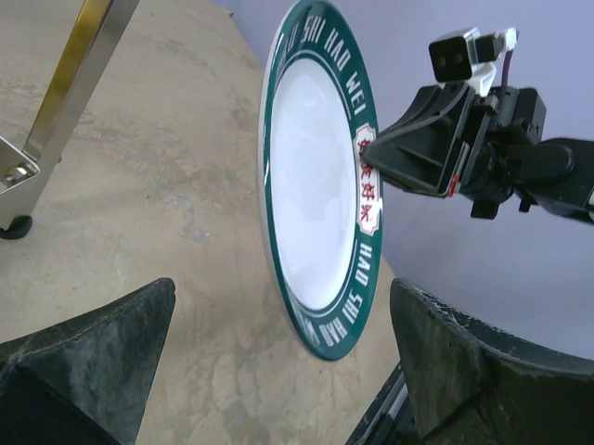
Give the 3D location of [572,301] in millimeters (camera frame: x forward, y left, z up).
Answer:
(522, -396, -111)

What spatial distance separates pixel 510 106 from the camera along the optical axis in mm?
363

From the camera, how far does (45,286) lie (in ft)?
0.766

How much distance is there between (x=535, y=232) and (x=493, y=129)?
0.843 feet

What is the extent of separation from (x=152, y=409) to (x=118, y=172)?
20.0 cm

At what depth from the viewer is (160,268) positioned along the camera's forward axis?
30.1cm

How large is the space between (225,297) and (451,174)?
0.750 ft

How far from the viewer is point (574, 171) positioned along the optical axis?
0.982ft

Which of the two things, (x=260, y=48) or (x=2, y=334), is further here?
(x=260, y=48)

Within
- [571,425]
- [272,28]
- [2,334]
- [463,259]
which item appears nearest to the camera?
[571,425]

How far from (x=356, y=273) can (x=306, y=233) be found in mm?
73

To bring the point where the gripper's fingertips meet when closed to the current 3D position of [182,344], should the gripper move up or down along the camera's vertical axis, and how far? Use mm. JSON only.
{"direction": "down", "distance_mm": 68}

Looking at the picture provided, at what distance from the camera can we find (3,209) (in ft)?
0.667

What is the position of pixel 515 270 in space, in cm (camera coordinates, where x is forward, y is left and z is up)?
(55.5, -33.2, -6.9)

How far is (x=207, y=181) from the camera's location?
0.402 m

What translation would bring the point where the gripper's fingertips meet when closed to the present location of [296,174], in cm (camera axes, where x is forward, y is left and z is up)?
(5.0, -0.5, 5.3)

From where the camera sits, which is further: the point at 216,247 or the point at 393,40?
the point at 393,40

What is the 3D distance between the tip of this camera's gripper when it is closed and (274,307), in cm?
23.3

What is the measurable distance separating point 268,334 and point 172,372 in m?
0.106

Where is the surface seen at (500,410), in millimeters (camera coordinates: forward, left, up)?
(68, -38, -35)

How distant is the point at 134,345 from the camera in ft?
0.362

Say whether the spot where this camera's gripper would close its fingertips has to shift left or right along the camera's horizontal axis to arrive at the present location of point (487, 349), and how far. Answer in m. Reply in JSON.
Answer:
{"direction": "right", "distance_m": 0.048}

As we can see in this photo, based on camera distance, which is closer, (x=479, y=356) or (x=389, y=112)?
(x=479, y=356)

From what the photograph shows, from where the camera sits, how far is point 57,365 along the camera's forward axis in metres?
0.075

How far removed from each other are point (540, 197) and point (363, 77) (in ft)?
0.658

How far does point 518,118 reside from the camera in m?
0.357

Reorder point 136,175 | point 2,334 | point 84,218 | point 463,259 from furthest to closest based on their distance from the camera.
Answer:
point 463,259 → point 136,175 → point 84,218 → point 2,334
